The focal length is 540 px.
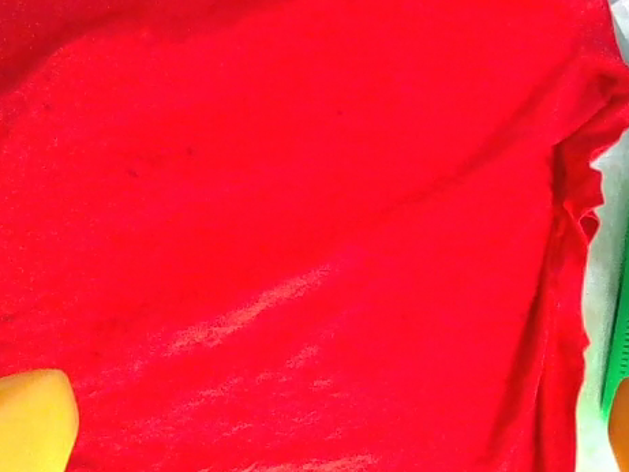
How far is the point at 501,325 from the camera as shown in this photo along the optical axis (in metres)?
0.405

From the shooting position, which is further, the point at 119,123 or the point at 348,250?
the point at 348,250

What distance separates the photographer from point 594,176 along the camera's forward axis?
44.2 cm

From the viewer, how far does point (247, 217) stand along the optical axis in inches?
9.11

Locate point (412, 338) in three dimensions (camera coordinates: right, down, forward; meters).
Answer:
(0.059, 0.062, 0.324)

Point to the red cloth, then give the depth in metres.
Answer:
(265, 176), 0.236 metres

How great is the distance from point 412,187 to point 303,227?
0.289ft

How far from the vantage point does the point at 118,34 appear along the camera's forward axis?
0.186 meters

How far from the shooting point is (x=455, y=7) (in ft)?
1.065

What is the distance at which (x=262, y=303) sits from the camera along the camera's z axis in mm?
242

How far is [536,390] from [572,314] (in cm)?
8.1

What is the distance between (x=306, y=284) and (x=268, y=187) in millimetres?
52

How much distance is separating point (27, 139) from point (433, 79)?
0.745ft

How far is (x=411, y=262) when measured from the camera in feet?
1.038

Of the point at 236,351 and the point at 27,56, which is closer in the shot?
the point at 27,56

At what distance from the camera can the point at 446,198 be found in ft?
1.105

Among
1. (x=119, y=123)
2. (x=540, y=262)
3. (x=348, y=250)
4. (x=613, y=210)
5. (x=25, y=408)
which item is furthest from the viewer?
(x=613, y=210)

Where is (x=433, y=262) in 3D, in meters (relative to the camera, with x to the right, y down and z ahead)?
(0.074, 0.016, 0.333)
